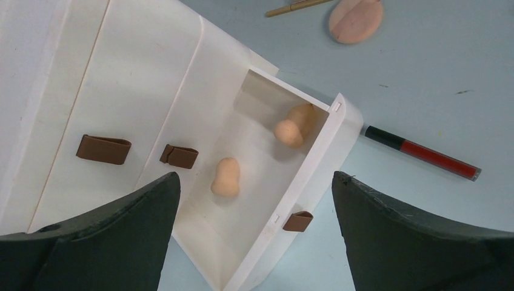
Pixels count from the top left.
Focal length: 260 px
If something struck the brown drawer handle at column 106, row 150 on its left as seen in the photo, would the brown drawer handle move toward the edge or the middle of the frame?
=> The middle.
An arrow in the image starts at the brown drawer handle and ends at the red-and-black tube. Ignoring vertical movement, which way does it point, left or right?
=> Right.
